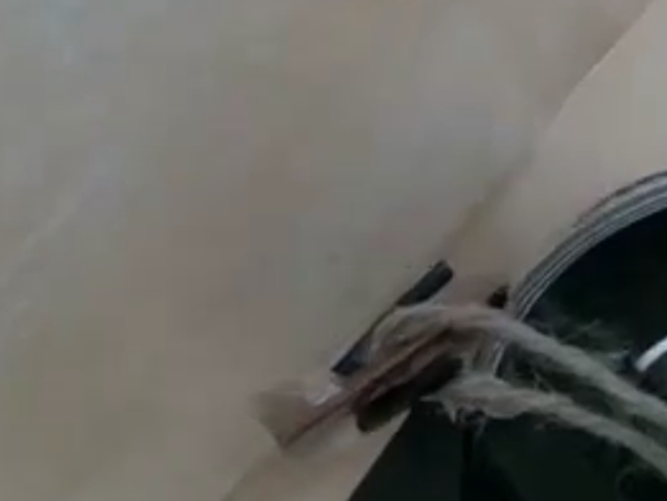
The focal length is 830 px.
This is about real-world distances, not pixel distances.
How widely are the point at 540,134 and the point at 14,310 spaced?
0.12m

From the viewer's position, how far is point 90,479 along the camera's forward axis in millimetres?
147

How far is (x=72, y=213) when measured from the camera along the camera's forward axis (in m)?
0.15

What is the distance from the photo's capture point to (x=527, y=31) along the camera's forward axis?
0.19 meters

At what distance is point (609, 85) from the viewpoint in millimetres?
196

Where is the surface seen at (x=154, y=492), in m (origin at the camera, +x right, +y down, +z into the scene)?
(-0.032, 0.044, 0.151)

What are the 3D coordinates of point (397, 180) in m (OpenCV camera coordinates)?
(0.013, -0.014, 0.172)

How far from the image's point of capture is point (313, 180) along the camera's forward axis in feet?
0.54

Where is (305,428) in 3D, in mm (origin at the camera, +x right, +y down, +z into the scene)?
(-5, 35, 163)

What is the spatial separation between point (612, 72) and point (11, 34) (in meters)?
0.13

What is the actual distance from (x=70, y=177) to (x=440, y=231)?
0.07 meters

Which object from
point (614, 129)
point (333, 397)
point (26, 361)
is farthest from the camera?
point (614, 129)

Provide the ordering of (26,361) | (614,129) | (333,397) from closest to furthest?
1. (26,361)
2. (333,397)
3. (614,129)

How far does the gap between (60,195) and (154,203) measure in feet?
0.05

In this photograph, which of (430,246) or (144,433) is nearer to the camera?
(144,433)

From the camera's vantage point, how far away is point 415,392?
0.13m

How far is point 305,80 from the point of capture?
0.16 m

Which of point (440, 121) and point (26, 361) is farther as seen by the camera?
point (440, 121)

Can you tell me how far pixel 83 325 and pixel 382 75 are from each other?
0.252ft

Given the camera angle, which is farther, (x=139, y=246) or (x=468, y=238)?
(x=468, y=238)

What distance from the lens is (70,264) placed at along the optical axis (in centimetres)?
14.6

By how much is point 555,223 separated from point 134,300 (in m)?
0.10

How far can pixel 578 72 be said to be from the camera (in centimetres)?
19.2
